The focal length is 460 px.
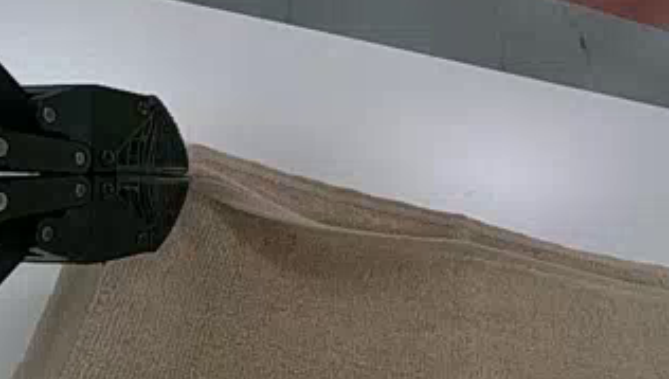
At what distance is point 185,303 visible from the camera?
249 millimetres

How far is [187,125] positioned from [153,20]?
0.094m

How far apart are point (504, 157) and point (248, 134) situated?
0.196 meters

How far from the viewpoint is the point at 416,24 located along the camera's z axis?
1.688 meters

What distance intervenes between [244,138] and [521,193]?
0.206 meters

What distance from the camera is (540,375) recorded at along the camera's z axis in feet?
0.922

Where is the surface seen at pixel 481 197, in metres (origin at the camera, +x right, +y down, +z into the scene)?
(0.106, 0.006, 0.330)

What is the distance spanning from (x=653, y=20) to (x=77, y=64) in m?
2.669

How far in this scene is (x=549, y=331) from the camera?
29.7 centimetres

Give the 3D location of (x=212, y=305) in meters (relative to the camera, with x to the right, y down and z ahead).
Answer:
(-0.066, 0.063, 0.253)

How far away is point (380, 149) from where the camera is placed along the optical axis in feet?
1.077

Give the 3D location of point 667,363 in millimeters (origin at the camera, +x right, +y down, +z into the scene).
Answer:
(225, 117, 307)

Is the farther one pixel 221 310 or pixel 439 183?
pixel 439 183

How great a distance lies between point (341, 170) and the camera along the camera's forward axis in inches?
12.30

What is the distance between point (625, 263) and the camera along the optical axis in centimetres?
32.9

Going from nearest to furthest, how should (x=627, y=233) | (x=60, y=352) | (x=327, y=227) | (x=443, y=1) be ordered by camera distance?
(x=60, y=352) < (x=327, y=227) < (x=627, y=233) < (x=443, y=1)

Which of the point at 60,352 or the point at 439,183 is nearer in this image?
the point at 60,352

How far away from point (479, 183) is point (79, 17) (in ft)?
1.008

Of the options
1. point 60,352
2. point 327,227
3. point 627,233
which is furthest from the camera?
point 627,233

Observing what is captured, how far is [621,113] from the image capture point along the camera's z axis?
41.2cm

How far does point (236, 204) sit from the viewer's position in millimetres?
278

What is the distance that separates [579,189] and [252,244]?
25.7 centimetres

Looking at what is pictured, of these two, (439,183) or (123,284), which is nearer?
(123,284)
